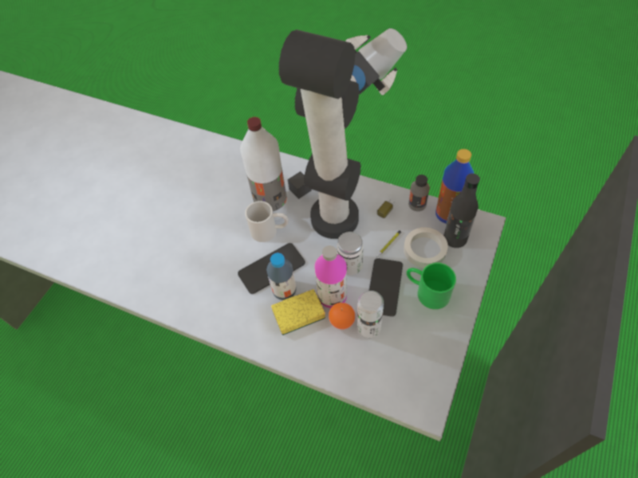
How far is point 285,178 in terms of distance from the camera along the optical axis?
4.777 ft

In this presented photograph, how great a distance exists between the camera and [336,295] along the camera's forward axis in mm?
1180

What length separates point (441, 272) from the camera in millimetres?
1212

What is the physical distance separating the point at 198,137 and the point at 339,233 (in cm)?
55.7

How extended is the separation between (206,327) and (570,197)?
2.014 meters

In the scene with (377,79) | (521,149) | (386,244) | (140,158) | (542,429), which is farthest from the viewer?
(521,149)

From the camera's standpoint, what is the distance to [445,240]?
128.7 centimetres

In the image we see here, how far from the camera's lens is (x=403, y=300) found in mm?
1230

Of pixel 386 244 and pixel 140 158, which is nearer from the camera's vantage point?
pixel 386 244

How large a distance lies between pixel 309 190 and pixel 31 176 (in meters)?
0.808

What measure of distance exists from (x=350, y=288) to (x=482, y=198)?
1520 millimetres

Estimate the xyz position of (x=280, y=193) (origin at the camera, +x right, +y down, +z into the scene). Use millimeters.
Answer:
(-96, -112, 1308)

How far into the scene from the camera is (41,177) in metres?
1.506

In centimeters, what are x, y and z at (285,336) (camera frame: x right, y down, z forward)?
(-7.7, 22.2, 119.6)

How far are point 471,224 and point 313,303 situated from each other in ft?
1.350

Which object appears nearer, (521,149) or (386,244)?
(386,244)

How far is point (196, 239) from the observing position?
1.358 metres

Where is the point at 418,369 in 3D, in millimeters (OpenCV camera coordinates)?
(215, 282, 1138)

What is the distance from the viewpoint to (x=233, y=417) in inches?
80.34

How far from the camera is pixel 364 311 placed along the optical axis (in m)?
1.076

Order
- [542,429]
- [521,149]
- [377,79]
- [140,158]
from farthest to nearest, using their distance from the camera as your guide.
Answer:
1. [521,149]
2. [140,158]
3. [377,79]
4. [542,429]

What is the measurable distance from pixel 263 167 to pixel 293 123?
177.4 centimetres
